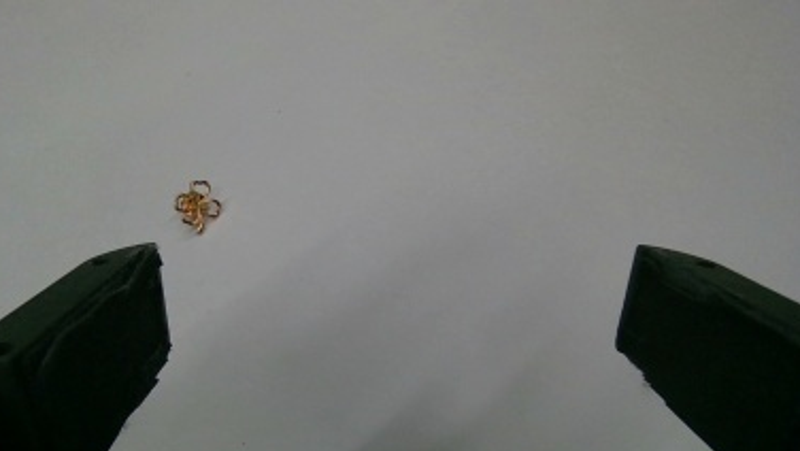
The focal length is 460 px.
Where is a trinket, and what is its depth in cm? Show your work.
Pixel: (196, 207)
Opposite edges: (182, 221), (210, 194)
Size in pixels = sqrt((210 - 182)^2 + (221 - 194)^2) = 39 px
True size: about 1.6 cm
Depth = focal length * true size / size in pixels = 460 * 1.6 / 39 = 18.9 cm
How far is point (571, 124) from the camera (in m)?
0.202
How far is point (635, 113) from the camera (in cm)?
20.1
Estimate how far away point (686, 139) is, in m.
0.192
